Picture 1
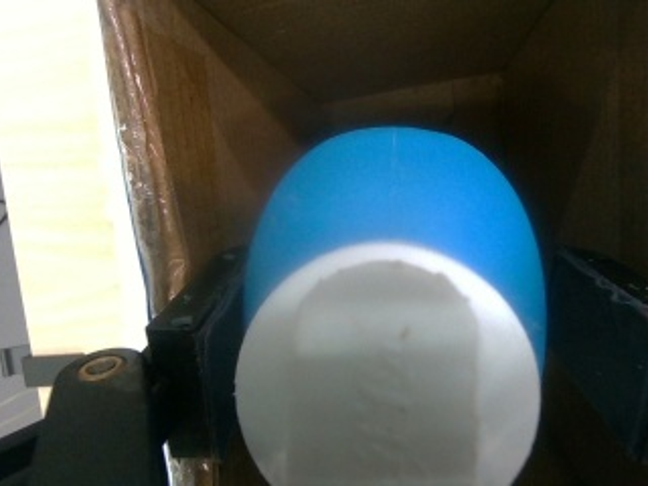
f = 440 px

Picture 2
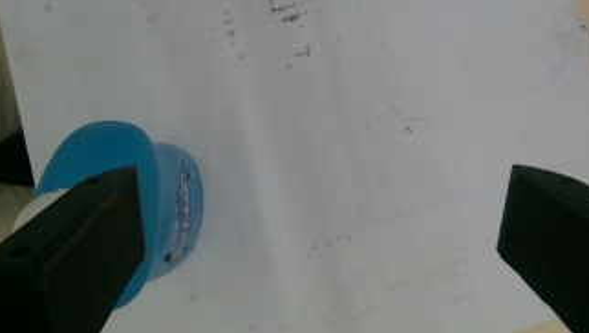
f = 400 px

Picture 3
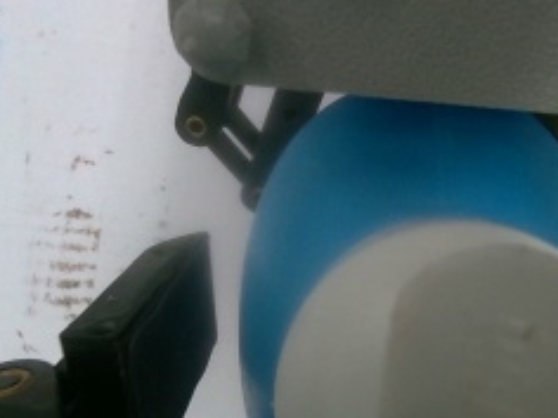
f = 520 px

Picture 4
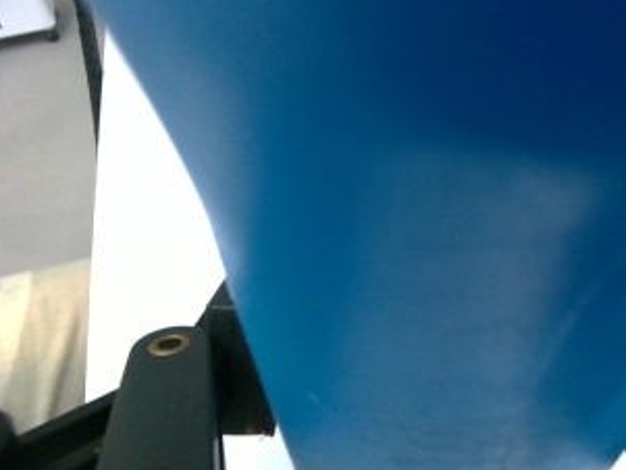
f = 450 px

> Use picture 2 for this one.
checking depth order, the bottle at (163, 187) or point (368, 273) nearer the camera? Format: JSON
{"answer": "bottle at (163, 187)"}
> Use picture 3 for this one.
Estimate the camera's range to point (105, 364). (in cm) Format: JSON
{"answer_cm": 8.2}
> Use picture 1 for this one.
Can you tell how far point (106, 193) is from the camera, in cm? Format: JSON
{"answer_cm": 28.7}
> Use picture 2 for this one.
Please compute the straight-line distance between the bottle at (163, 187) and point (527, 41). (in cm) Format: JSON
{"answer_cm": 35.2}
